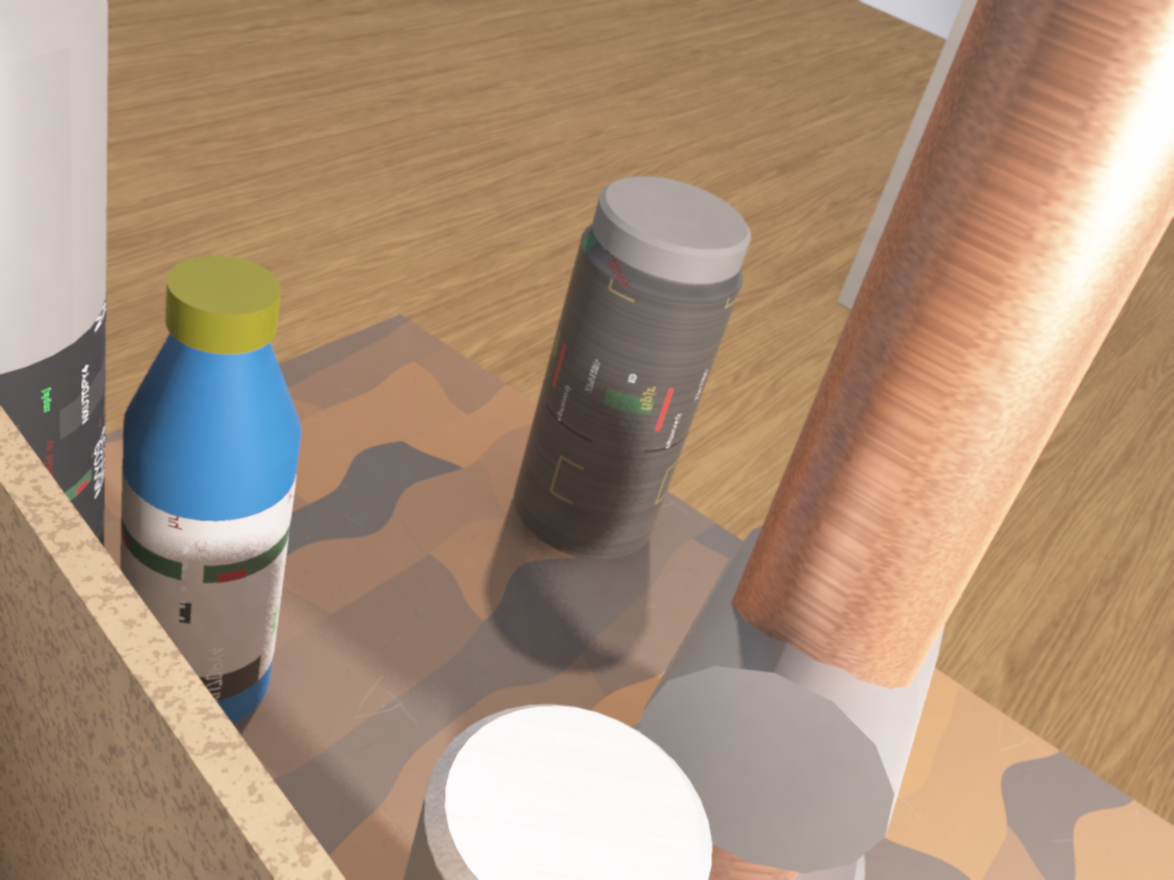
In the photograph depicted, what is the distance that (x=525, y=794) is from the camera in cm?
27.3

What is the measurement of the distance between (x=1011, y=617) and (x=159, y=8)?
2.39 metres

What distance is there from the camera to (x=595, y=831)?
0.27 m

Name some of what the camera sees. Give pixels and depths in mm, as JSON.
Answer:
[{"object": "jar", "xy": [629, 364], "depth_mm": 460}]

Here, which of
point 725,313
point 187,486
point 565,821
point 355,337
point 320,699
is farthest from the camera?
point 355,337

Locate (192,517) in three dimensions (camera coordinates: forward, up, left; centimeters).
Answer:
(35.3, -2.2, 11.3)

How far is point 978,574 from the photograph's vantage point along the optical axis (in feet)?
6.40

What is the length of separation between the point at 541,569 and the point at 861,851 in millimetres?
218

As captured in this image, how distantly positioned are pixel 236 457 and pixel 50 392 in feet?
0.18

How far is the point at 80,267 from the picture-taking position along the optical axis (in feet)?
0.98

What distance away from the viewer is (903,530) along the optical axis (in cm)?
28.6

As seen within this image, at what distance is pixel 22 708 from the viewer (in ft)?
0.91

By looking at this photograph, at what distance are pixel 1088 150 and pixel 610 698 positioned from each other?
293 millimetres

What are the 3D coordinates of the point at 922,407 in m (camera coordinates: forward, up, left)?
(0.269, 0.007, -0.073)

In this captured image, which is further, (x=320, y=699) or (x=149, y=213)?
(x=149, y=213)

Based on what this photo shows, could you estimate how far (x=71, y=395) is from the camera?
0.32m

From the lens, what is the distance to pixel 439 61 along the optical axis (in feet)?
10.25

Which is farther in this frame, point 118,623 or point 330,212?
point 330,212
